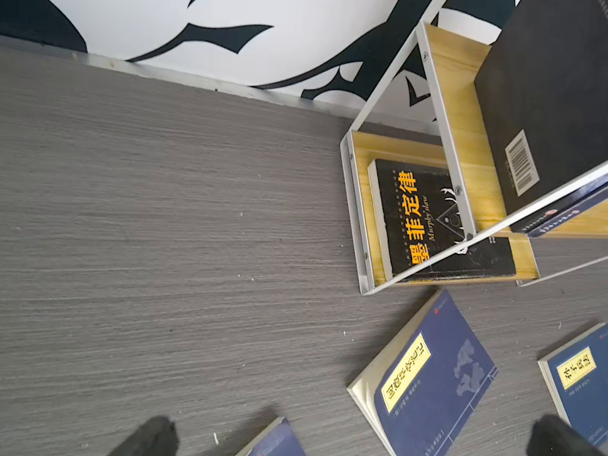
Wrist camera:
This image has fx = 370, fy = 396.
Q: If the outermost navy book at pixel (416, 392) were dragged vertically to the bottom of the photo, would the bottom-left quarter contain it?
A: No.
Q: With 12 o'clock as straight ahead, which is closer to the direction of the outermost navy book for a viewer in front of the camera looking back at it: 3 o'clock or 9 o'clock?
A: 9 o'clock.
